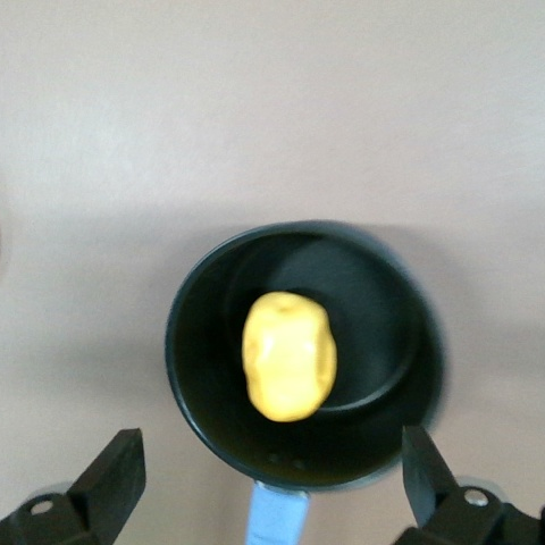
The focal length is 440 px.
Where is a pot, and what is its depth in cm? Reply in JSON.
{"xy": [403, 341], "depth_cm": 32.4}
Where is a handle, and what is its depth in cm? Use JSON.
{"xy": [275, 518], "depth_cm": 28.0}
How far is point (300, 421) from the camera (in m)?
0.328
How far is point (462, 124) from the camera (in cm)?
29.7
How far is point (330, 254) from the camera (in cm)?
32.2
